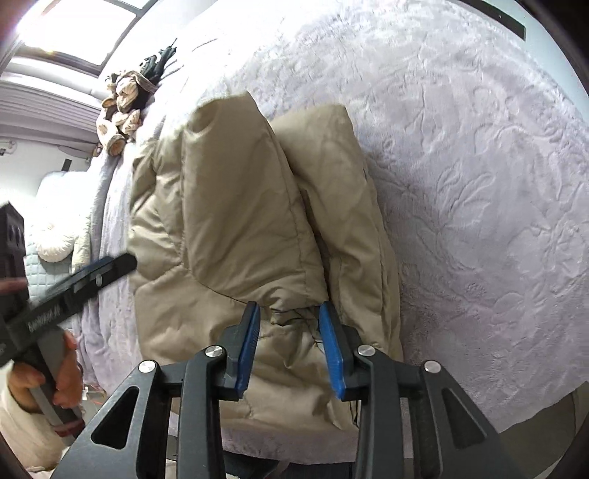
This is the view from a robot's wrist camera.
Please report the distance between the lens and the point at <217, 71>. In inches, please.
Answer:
Depth: 15.6 in.
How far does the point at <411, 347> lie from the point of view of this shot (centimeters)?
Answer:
15.4 cm or so.
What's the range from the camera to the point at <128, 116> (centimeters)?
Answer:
68.1 cm.
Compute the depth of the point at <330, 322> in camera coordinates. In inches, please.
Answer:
Depth: 3.9 in.
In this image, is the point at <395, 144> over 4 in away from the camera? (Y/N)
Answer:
Y
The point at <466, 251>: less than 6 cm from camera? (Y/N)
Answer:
N
